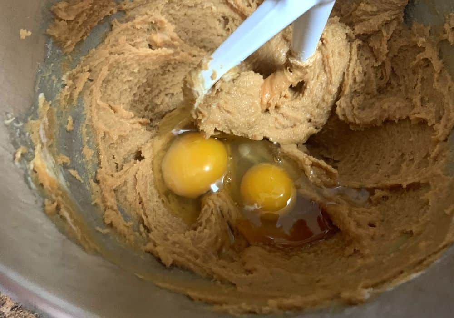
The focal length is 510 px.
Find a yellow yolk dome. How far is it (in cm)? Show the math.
Position in the image: (194, 164)
Edge pixels: (167, 186), (221, 141)
Apparent size = √((221 − 167)² + (186 − 141)²) = 70 px
Actual size ≈ 3.9 cm
Distance from the camera = focal length × actual size / apparent size = 510 × 3.9 / 70 = 28.4 cm
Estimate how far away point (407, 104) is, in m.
0.269
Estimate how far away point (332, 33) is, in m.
0.284
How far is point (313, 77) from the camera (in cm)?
28.4
